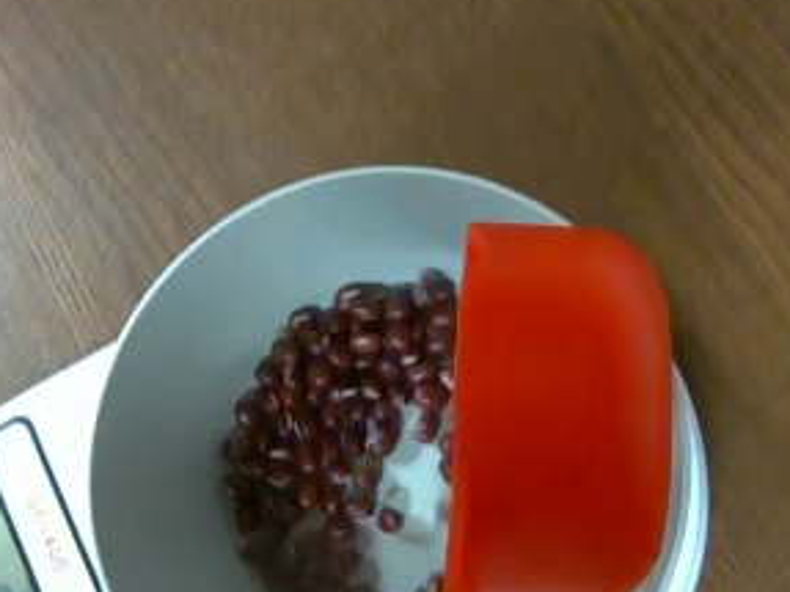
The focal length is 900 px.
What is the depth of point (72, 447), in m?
0.247
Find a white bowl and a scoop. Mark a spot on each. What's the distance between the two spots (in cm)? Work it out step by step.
White bowl: pixel (356, 224), depth ≈ 20.0 cm
Scoop: pixel (565, 342), depth ≈ 11.3 cm
Gap in the image plane ≈ 4.5 cm
Depth gap = 20.0 - 11.3 = 8.7 cm
Total distance = √(gap in the image plane² + depth gap²) = √(4.5² + 8.7²) = 9.8 cm
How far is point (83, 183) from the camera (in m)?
0.288
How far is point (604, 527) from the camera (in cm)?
11.0
